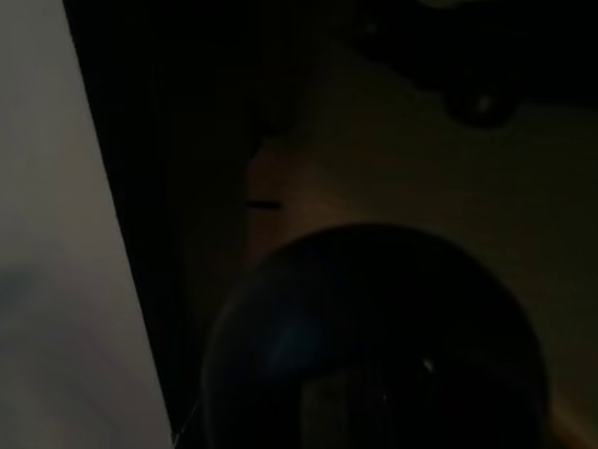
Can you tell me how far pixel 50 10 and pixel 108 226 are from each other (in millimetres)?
104

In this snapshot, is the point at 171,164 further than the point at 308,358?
Yes

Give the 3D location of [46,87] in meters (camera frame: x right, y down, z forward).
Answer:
(-0.098, -0.053, 0.217)

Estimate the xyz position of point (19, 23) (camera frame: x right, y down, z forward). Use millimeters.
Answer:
(-100, -72, 199)

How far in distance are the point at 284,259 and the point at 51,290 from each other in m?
0.291

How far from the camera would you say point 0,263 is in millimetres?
305

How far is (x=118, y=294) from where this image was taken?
0.991ft

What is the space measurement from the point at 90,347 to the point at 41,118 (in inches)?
6.66

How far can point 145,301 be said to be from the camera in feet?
0.977

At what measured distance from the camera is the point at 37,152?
24.1 centimetres

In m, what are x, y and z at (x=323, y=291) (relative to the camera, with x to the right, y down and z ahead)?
(0.002, 0.006, 0.055)

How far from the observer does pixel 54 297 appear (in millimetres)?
317

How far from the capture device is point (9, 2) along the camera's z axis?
194mm

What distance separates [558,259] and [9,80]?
836 mm

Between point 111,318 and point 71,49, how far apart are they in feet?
0.546

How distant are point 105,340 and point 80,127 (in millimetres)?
156

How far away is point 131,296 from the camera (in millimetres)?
301

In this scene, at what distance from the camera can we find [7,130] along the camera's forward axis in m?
0.236

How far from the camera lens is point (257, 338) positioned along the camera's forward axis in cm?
6.3

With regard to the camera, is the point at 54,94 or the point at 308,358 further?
the point at 54,94
